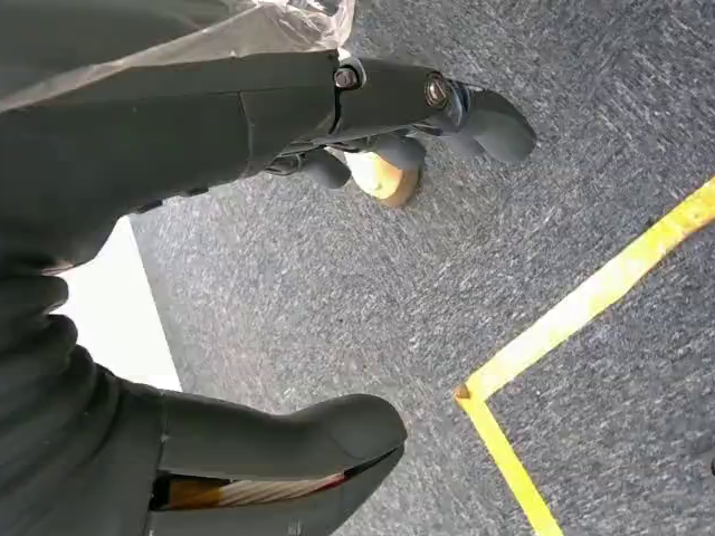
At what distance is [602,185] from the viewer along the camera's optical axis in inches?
22.00

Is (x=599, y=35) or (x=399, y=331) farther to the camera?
(x=399, y=331)

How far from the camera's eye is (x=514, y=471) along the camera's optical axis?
674 millimetres

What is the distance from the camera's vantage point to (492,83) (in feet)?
2.183

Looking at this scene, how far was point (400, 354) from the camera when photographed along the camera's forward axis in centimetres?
82.9

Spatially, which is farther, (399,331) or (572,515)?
(399,331)

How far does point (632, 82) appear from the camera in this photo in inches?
20.79

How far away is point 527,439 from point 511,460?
0.157 feet

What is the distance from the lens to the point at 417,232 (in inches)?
30.85

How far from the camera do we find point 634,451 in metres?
0.547

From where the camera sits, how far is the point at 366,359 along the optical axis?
89.1cm

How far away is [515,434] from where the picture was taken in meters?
0.668

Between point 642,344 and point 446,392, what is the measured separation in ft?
1.034

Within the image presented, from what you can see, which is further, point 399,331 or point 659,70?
point 399,331

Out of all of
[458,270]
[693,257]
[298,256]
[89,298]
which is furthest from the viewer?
[89,298]

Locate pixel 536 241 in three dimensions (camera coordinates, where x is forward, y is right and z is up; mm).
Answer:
(627, 242, 35)

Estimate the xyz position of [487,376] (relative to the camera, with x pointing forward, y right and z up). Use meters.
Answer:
(0.699, 0.195, -0.163)

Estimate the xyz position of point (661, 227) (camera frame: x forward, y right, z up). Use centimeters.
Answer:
(51.1, 34.4, 4.6)

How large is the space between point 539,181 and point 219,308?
0.930 meters

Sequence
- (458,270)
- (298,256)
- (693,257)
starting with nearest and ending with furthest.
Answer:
(693,257) → (458,270) → (298,256)

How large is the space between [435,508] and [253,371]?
0.572m

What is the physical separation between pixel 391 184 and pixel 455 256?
154 millimetres

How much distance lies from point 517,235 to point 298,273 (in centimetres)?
51.7
